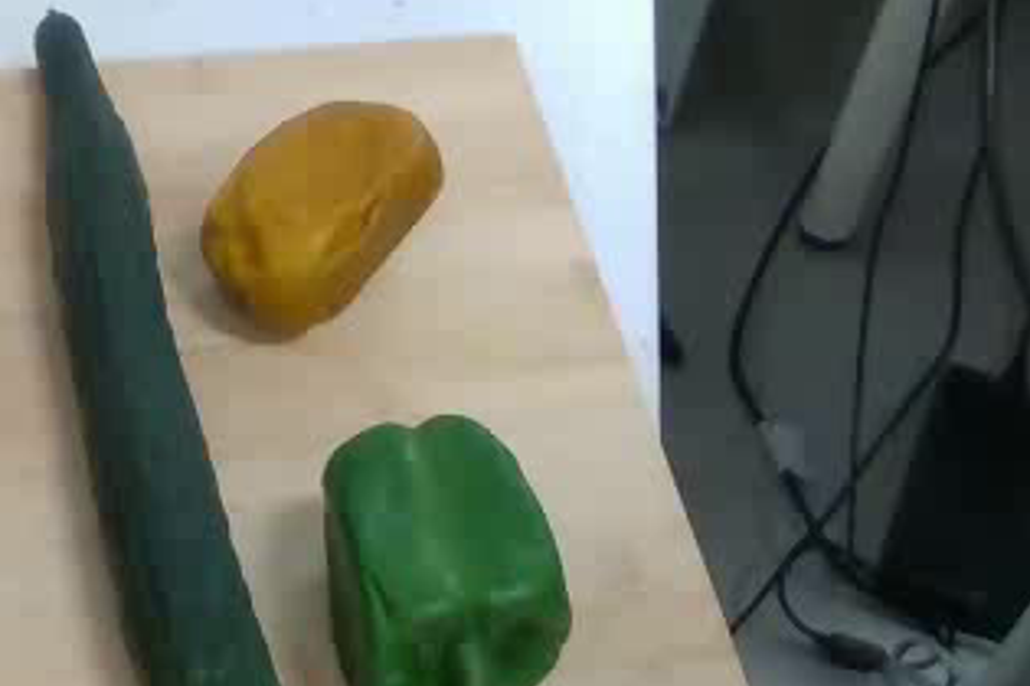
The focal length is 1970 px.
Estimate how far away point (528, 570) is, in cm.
56.2
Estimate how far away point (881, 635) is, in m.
1.36
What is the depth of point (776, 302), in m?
1.53
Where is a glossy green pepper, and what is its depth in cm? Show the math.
Position in the image: (446, 586)
Endpoints: (330, 590), (556, 553)
Size in the image = sqrt((556 - 330)^2 + (590 - 553)^2) = 229 px
Physical size: about 6.7 cm
Depth = focal length * physical size / size in the image = 1970 * 6.7 / 229 = 57.6 cm
